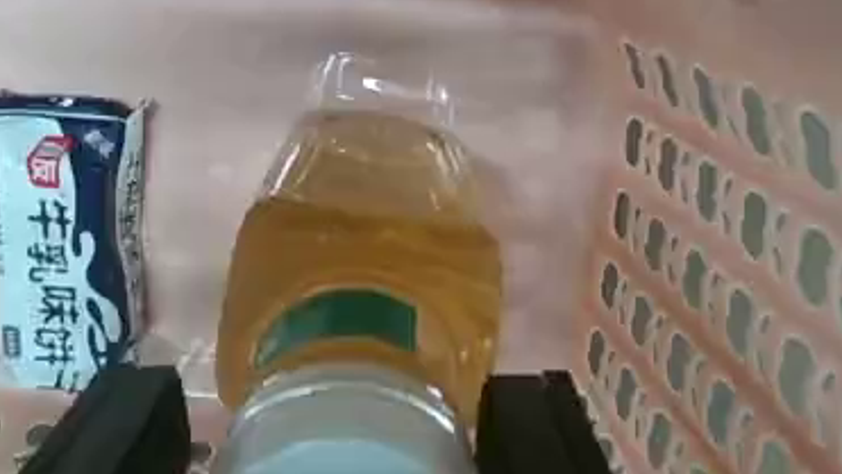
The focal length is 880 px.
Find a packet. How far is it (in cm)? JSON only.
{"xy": [66, 234], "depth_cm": 25.6}
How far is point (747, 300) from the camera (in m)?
0.185
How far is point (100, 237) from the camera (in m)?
0.257
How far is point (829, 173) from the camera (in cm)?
15.4
